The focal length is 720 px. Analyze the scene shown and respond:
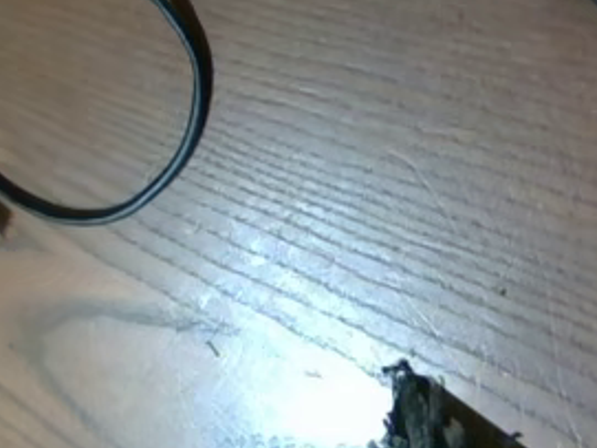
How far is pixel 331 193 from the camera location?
22.5 centimetres

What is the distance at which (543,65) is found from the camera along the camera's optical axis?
198 mm

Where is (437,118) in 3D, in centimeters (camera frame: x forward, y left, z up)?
(21.0, -3.7, 3.0)

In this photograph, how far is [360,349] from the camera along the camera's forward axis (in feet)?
0.771

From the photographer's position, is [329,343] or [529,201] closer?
[529,201]

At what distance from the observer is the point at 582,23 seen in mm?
193

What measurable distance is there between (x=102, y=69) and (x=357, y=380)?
134 mm

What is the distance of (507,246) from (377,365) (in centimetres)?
5.4

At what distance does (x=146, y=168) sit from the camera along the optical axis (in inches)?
9.59

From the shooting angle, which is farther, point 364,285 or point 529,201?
point 364,285

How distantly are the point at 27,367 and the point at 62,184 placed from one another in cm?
8.4

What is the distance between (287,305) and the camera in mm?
239

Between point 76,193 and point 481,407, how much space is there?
0.151m

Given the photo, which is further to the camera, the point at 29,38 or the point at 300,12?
the point at 29,38

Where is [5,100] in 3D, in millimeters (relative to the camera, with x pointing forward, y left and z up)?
(256, 111, 47)

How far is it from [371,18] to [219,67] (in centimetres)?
4.9

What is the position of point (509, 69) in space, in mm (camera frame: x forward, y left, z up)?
(201, -54, 41)

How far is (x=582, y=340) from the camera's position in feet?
0.700

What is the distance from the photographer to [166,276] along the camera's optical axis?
25.2cm

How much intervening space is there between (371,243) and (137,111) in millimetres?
89

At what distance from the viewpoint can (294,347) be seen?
24.2 centimetres
